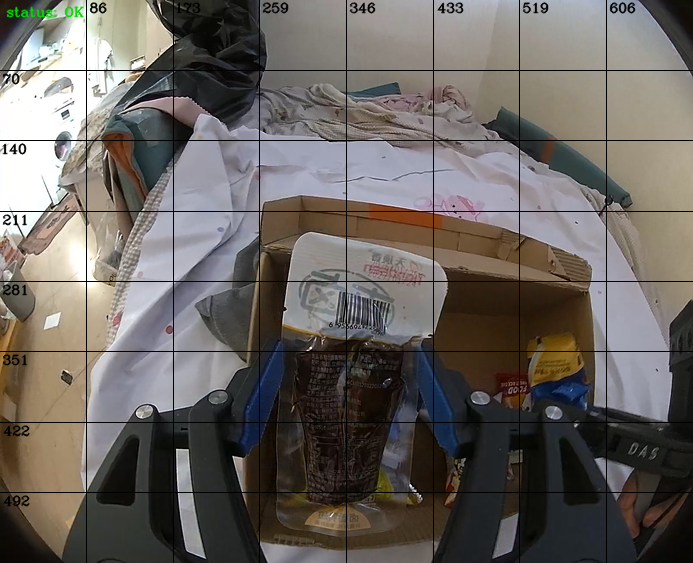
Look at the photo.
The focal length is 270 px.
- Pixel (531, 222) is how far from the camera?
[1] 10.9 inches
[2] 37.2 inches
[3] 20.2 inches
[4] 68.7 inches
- [3]
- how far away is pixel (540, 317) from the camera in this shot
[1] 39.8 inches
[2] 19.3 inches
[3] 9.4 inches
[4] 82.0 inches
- [3]
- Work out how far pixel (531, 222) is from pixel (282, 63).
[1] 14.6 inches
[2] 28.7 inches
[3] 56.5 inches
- [3]
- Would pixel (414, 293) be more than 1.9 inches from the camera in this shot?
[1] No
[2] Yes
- [2]
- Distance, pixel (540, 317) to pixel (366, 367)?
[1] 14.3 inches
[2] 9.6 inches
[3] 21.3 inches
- [2]
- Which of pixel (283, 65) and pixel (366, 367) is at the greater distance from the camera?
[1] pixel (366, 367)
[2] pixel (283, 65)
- [2]
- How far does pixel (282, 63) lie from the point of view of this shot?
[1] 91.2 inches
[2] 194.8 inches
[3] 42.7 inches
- [3]
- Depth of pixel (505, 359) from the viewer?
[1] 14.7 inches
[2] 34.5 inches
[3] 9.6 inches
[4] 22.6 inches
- [3]
